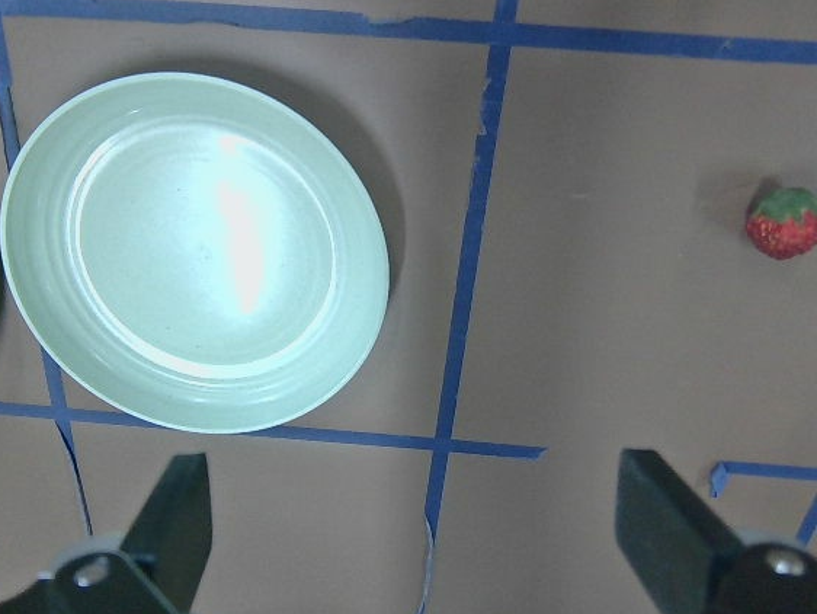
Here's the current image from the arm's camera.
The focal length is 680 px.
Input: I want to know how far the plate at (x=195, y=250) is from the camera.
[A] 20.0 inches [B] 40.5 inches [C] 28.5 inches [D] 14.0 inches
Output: D
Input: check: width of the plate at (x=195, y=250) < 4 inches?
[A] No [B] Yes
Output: A
